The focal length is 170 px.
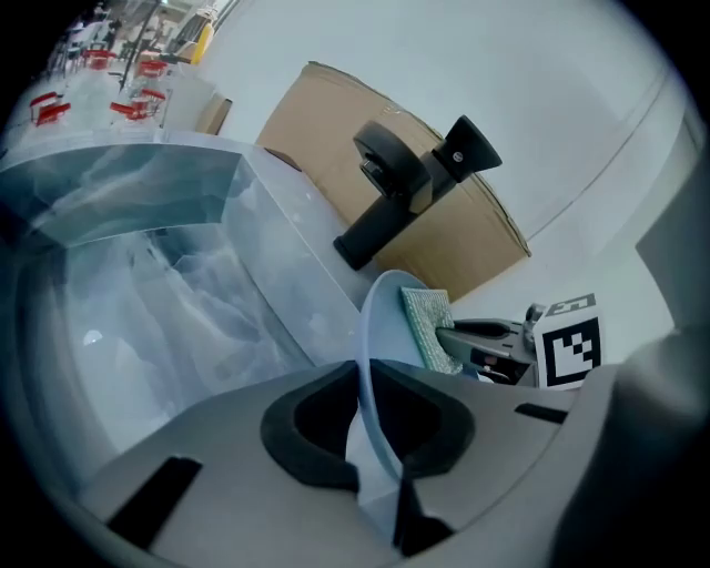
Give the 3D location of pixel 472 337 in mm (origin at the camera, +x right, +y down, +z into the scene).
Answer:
(134, 66, 167)

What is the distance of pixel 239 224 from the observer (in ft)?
0.701

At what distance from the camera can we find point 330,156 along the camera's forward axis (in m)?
0.263

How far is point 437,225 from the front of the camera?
0.229 m

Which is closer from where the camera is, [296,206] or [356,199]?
[296,206]

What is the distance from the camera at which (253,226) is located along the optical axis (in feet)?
0.647

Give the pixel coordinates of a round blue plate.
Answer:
[382, 323]

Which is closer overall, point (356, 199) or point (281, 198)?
point (281, 198)

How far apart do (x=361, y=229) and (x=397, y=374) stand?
0.148 m

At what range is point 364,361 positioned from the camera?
0.101m

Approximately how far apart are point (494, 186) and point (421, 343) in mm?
259

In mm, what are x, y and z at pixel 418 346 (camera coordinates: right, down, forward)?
(71, 75, 178)

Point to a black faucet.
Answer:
[399,195]

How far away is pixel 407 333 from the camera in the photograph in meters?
0.172

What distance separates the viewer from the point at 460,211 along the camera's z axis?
20.9 cm

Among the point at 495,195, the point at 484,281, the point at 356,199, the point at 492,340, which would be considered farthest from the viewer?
the point at 356,199

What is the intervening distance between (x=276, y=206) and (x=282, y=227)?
0.083ft

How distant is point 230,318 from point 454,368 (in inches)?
11.46

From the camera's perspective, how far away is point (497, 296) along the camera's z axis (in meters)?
0.227

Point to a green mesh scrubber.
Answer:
(426,327)
